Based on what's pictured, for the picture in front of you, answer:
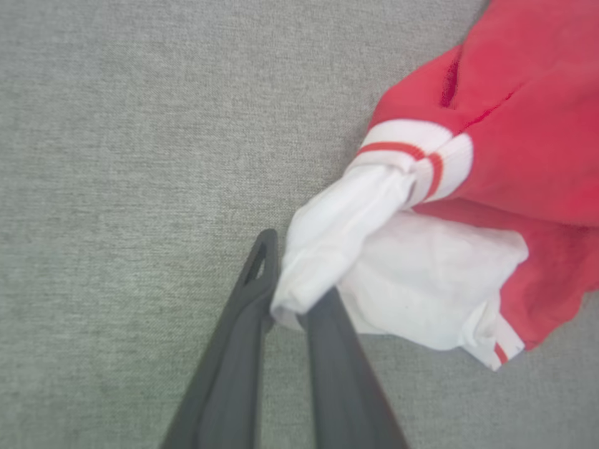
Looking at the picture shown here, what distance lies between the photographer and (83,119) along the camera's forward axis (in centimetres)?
13.5

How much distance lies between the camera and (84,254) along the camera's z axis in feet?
0.402

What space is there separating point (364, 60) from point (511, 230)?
11.5 cm

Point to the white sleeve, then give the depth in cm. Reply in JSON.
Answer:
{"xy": [401, 274], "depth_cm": 11.6}

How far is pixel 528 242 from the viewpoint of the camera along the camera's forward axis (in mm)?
131

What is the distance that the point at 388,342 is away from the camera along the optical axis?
13.4cm

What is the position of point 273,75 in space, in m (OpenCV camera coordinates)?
(-0.013, -0.077, 0.155)

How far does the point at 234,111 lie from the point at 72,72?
80 millimetres

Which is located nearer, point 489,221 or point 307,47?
point 489,221

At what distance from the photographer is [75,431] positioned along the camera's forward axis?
11.1 centimetres

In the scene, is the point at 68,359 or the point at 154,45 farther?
the point at 154,45

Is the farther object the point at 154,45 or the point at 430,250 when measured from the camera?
the point at 154,45

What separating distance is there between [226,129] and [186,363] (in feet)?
0.338

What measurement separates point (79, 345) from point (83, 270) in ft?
0.094

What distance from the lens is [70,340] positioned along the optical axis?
0.116 meters

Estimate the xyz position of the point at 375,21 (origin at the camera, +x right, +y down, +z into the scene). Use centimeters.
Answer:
(4.6, -12.2, 17.7)

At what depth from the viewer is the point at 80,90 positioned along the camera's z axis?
0.138 m

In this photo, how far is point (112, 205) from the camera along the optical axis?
0.128 metres
